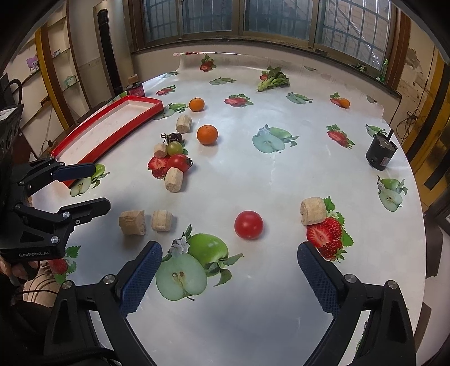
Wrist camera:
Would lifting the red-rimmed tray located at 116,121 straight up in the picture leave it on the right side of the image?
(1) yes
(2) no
2
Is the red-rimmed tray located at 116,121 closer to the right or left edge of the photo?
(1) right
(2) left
2
